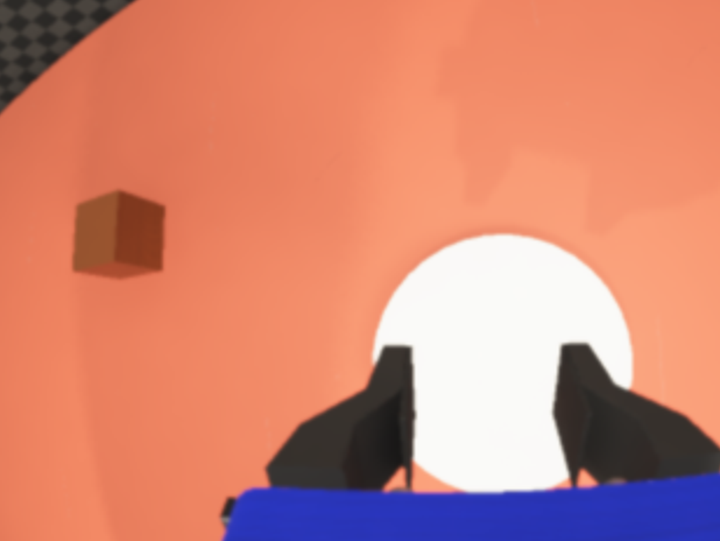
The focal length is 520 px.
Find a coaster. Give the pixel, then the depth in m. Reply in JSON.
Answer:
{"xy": [497, 355], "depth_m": 0.174}

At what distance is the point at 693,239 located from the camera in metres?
0.16

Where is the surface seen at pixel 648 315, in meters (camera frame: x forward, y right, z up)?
(0.159, 0.099, -0.015)

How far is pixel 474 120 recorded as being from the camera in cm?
19.4

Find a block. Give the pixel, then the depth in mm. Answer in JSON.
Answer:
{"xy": [117, 236], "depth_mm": 215}

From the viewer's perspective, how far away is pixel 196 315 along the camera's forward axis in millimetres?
230

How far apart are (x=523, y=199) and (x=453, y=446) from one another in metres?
0.09

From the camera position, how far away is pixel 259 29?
24.4 centimetres

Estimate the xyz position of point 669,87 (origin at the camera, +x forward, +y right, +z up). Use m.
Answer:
(0.166, 0.115, 0.074)

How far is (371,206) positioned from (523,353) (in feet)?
0.27

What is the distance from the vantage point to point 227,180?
0.23 metres

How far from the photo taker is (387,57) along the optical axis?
21.3 cm

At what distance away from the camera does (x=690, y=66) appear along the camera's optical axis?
164mm

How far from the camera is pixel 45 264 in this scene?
284mm
